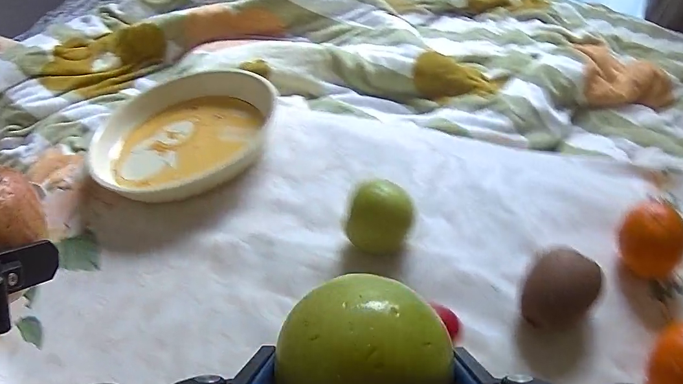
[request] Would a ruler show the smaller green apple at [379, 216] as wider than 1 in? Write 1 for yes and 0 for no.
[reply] 1
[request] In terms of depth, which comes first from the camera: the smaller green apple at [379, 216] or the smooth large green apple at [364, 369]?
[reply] smooth large green apple
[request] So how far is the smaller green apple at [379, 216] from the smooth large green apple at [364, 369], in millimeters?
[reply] 219
